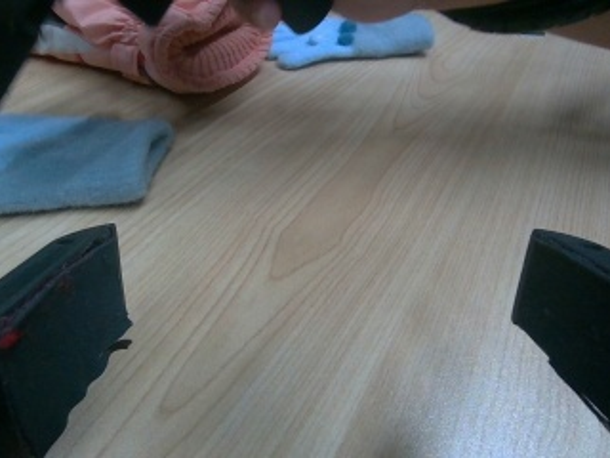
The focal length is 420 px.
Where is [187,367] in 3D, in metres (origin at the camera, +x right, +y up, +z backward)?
(-0.037, -0.043, -0.127)

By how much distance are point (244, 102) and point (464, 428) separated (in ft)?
0.67

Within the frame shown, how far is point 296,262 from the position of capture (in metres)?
0.16

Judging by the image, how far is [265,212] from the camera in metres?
0.18

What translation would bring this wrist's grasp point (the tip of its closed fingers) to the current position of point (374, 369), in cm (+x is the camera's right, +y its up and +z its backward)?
(1.9, -3.7, -1.9)

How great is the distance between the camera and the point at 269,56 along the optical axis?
292 millimetres

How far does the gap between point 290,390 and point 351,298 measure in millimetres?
41

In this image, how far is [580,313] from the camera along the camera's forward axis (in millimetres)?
75

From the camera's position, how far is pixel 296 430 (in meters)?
0.12

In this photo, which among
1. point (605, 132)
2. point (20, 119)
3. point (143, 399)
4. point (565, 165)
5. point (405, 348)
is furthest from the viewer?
point (605, 132)

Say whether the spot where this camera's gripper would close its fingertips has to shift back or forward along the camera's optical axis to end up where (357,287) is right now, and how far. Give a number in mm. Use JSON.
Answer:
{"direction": "forward", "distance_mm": 42}

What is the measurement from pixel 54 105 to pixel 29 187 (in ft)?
0.30

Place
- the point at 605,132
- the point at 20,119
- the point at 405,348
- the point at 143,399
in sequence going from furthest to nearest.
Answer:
1. the point at 605,132
2. the point at 20,119
3. the point at 405,348
4. the point at 143,399

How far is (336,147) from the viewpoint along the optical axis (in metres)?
0.22

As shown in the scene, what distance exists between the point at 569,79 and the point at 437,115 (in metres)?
0.13

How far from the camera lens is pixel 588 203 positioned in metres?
0.20

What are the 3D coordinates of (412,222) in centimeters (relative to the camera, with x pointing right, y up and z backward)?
(4.7, 0.3, -18.4)

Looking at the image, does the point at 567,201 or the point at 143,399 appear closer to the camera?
the point at 143,399

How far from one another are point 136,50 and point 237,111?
0.07 m

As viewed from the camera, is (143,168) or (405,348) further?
(143,168)

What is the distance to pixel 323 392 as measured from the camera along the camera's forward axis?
0.413 feet

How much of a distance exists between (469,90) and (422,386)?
22.2cm

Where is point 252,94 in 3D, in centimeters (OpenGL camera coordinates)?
(-3.3, 8.4, -25.7)

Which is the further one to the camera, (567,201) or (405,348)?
(567,201)

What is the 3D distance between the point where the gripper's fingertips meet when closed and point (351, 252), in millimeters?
56

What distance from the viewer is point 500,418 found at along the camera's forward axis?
125mm

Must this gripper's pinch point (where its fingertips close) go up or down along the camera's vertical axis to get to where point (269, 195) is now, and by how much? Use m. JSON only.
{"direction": "up", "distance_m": 0.023}
